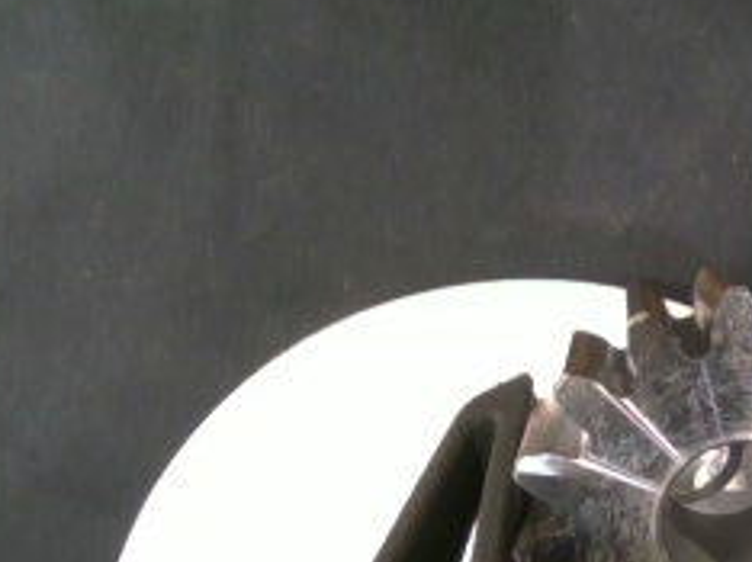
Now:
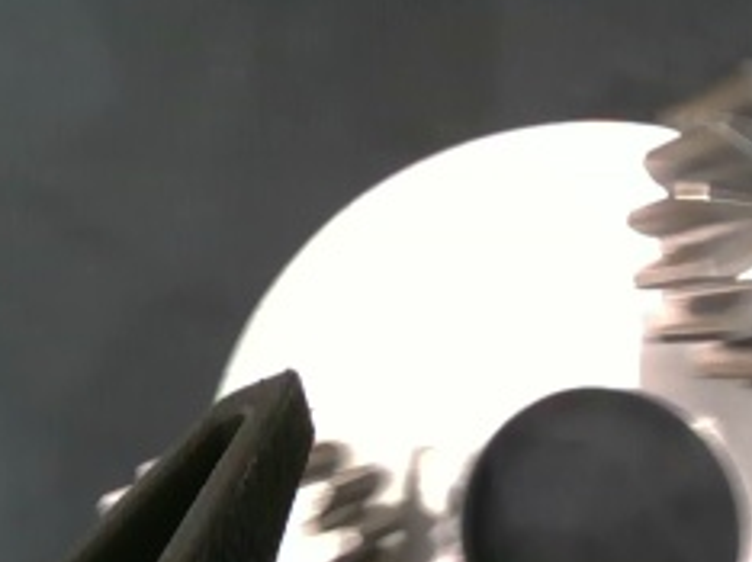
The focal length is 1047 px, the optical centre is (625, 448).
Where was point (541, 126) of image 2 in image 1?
[448, 279]
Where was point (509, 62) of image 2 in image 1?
[408, 206]
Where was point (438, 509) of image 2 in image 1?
out of view
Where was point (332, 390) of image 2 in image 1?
out of view
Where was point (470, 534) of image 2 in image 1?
out of view
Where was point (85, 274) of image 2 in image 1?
out of view
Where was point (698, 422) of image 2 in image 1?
out of view
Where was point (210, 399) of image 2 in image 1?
out of view
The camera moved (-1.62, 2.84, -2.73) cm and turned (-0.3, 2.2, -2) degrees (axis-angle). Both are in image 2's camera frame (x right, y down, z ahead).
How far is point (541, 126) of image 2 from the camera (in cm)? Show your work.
In image 1: (448, 279)
Lens distortion: small
With the camera's turn undone = (448, 279) rotated by (0.3, -2.2, 2) degrees = (412, 265)
Disparity in y = 265 - 126 = 139 px
Pixels from centre = 265 - 448 = -183 px
Depth = (focal length × move down - pixels from centre × move ahead) / disparity = (1047 × 2.84 - (-183) × (-2.73)) / 139 = (2973.48 - 499.59) / 139 = 2473.89 / 139 = 17.8 cm
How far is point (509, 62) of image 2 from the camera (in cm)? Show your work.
In image 1: (408, 206)
Lens distortion: small
With the camera's turn undone = (408, 206) rotated by (0.3, -2.2, 2) degrees = (374, 190)
Disparity in x = 374 - 509 = -135 px
Pixels from centre = 374 - 625 = -251 px
Depth = (focal length × move right - pixels from centre × move ahead) / disparity = (1047 × (-1.62) - (-251) × (-2.73)) / (-135) = (-1696.14 - 685.23) / (-135) = -2381.37 / (-135) = 17.6 cm
